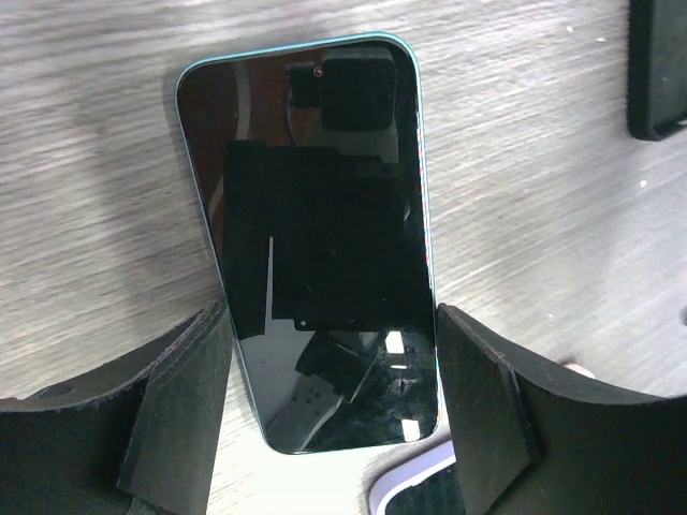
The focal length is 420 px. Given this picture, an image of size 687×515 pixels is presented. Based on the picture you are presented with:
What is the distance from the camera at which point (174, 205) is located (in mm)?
135

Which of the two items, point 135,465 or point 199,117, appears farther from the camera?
point 199,117

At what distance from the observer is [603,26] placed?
18.7 cm

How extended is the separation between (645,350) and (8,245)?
14.47 inches

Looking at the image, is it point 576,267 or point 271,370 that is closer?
point 271,370

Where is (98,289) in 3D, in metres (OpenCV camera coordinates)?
(-0.078, 0.009, 0.133)

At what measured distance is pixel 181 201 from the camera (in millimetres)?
135

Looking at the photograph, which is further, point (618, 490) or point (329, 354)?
point (329, 354)

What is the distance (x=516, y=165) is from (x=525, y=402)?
0.463 ft

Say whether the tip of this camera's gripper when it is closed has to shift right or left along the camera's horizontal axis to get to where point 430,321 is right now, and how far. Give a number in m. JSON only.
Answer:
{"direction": "right", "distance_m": 0.034}

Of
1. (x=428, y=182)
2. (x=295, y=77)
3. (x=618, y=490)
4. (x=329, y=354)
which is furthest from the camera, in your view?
(x=428, y=182)

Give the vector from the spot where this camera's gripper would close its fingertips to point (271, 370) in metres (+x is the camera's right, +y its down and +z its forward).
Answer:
(-0.023, 0.021, 0.001)

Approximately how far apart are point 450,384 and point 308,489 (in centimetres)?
11.4

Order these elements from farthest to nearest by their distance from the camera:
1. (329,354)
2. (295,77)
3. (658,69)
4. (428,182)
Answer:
1. (658,69)
2. (428,182)
3. (329,354)
4. (295,77)

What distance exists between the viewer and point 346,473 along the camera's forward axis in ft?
0.680

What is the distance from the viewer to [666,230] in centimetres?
26.1

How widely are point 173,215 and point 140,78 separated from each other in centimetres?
4.1

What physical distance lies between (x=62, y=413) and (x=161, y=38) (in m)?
0.106

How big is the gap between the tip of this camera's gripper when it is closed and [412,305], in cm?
2.7

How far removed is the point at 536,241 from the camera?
0.213 metres

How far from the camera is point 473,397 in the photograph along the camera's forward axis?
0.346 feet

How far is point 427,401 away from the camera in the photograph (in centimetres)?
15.8

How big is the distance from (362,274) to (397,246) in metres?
0.015

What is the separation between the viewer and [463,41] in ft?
0.525

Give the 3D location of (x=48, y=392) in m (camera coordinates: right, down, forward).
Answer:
(-0.051, 0.023, 0.072)

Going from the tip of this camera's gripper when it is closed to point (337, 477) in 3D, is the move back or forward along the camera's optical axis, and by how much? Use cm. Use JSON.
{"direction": "forward", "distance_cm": 5.6}

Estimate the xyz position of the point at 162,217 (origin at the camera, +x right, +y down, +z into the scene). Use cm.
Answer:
(-5.8, -1.4, 13.4)
